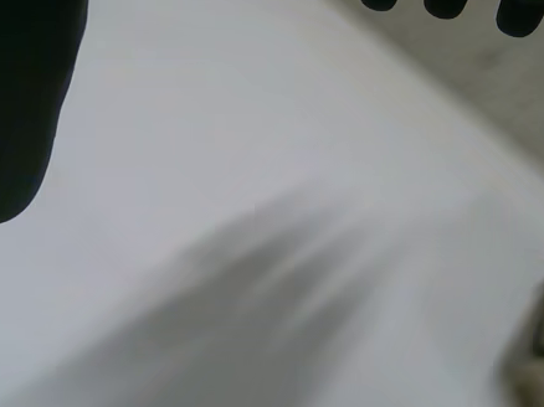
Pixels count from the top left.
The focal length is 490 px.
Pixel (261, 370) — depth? 23.7 centimeters
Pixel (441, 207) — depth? 42.2 centimeters
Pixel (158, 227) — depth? 26.9 centimeters
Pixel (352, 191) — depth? 37.6 centimeters
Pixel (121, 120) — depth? 31.4 centimeters
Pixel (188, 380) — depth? 21.9 centimeters
